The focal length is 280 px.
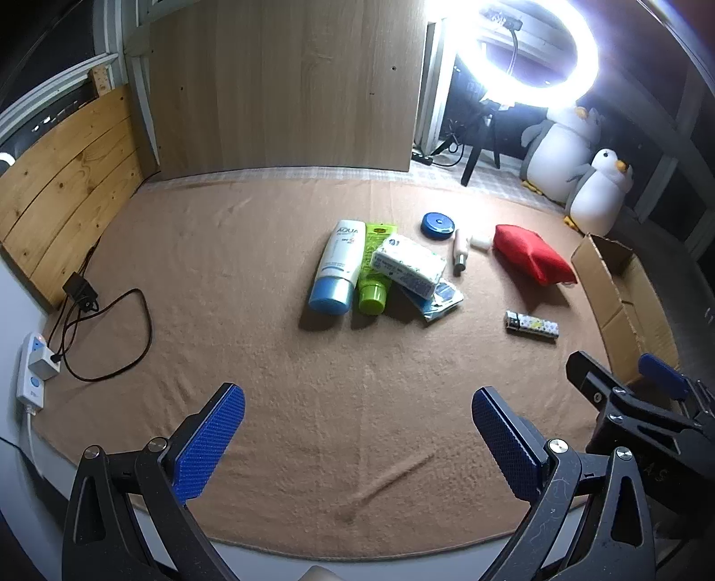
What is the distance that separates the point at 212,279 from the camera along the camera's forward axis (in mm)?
316

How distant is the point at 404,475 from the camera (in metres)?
0.206

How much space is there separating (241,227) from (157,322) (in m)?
0.184

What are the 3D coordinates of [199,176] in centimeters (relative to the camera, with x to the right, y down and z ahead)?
(-34.2, -27.4, 47.2)

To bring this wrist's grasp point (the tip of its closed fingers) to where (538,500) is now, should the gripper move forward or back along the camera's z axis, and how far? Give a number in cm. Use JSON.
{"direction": "back", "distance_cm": 8.6}

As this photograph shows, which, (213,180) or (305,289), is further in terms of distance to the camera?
(213,180)

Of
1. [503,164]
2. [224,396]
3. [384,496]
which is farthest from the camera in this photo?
[503,164]

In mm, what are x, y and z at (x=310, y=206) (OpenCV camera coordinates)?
(-76, -152, 406)

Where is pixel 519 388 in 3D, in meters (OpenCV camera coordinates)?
(0.174, 0.091, 0.255)

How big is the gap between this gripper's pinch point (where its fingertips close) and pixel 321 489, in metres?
0.142

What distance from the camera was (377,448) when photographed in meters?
0.220

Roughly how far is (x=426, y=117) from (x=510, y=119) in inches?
8.87

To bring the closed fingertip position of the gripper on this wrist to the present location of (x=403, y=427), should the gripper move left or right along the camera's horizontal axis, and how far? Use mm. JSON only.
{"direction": "right", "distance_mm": 40}

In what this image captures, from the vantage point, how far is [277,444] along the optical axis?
21.6cm

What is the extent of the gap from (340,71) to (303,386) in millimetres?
494

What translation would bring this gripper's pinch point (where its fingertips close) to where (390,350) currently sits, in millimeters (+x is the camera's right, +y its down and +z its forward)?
(32, 11, 146)

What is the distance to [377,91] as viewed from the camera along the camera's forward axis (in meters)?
0.380

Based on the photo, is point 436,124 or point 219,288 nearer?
point 219,288

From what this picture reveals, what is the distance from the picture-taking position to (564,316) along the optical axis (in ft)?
1.029

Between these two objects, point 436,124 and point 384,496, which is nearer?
point 384,496

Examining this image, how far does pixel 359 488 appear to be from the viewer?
198mm

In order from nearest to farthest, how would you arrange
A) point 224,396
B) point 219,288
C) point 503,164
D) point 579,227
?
1. point 224,396
2. point 219,288
3. point 579,227
4. point 503,164

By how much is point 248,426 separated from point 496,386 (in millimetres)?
251

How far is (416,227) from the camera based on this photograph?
38.9 cm

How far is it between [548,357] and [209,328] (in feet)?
1.317

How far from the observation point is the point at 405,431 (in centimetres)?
23.0

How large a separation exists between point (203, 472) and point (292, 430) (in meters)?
0.167
